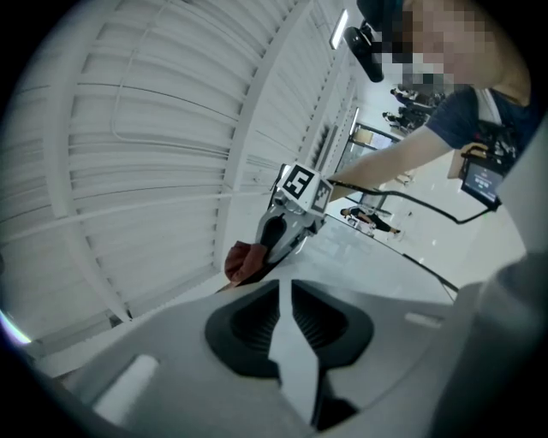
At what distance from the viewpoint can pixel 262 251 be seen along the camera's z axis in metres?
0.22

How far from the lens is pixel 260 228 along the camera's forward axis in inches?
10.09

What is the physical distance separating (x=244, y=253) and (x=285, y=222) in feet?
0.30

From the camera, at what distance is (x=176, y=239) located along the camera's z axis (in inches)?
50.89

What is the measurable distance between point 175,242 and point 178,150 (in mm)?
1031

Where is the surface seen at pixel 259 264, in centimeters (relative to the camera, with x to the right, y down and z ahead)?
(-3.2, 7.9, 21.2)

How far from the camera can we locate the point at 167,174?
0.93 m

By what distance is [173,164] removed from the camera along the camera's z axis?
3.054 ft

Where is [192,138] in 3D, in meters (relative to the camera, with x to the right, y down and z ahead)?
(-0.792, -0.738, 0.941)

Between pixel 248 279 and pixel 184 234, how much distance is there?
1.60 metres

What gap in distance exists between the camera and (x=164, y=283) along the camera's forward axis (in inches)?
51.40

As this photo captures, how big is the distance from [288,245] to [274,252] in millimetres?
28

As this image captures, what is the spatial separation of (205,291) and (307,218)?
2074 mm

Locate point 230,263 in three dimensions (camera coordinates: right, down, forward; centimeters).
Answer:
(-8.2, 7.8, 20.8)

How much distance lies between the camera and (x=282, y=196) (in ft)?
0.80

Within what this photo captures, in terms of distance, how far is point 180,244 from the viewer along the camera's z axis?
135.7 centimetres

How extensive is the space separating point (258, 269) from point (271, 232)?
78mm

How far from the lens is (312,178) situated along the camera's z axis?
0.673 ft
